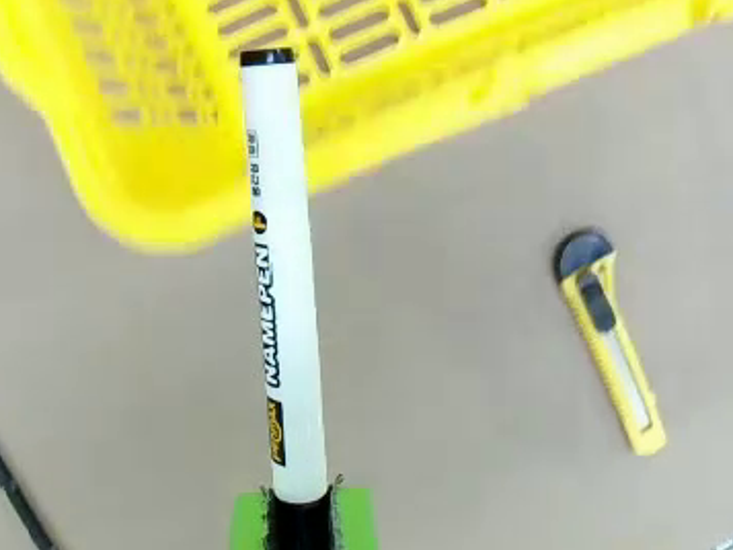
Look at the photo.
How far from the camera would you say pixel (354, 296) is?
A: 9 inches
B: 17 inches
B
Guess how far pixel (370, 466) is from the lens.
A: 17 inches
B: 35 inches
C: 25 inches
A
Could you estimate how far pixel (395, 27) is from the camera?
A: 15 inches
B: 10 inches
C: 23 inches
A
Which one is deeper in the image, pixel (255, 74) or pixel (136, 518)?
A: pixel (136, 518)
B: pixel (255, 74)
A
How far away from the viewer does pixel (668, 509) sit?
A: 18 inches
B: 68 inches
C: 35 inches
A
